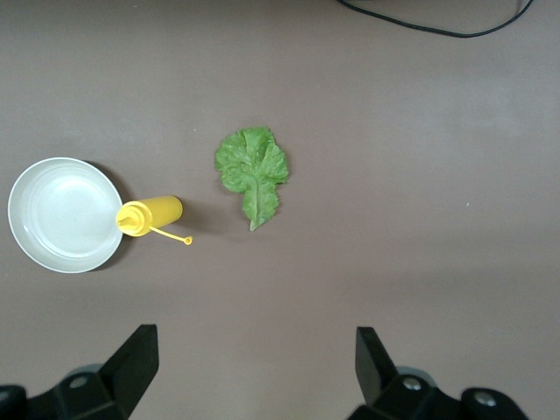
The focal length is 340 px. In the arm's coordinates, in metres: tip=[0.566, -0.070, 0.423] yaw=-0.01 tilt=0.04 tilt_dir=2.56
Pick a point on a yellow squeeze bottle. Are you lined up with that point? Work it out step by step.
Yellow squeeze bottle: pixel (141, 216)
Spot straight below the gripper: (280, 221)
Error right in the picture ≈ -0.178 m
Error up in the picture ≈ 0.027 m
Picture right, in the arm's axes = (cos(yaw), sin(yaw)) = (cos(-0.01), sin(-0.01)) = (1.000, -0.010)
Picture up, in the arm's axes = (-sin(yaw), cos(yaw)) = (0.010, 1.000)
Move = error right × picture right + error up × picture up = -0.178 × (1.000, -0.010) + 0.027 × (0.010, 1.000) = (-0.178, 0.029) m
Target = tip + move = (0.566, -0.070) + (-0.178, 0.029) = (0.388, -0.041) m
Length of the move = √((-0.178)² + 0.029²) = 0.180 m
Lined up (within 0.02 m)? 0.180 ≥ 0.02, so no
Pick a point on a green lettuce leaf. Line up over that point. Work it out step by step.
Green lettuce leaf: pixel (251, 165)
Spot straight below the gripper: (280, 221)
Error right in the picture ≈ -0.048 m
Error up in the picture ≈ 0.097 m
Picture right, in the arm's axes = (cos(yaw), sin(yaw)) = (cos(-0.01), sin(-0.01)) = (1.000, -0.010)
Picture up, in the arm's axes = (-sin(yaw), cos(yaw)) = (0.010, 1.000)
Move = error right × picture right + error up × picture up = -0.048 × (1.000, -0.010) + 0.097 × (0.010, 1.000) = (-0.047, 0.097) m
Target = tip + move = (0.566, -0.070) + (-0.047, 0.097) = (0.519, 0.027) m
Length of the move = √((-0.047)² + 0.097²) = 0.108 m
Lined up already (within 0.02 m)? 0.108 ≥ 0.02, so no
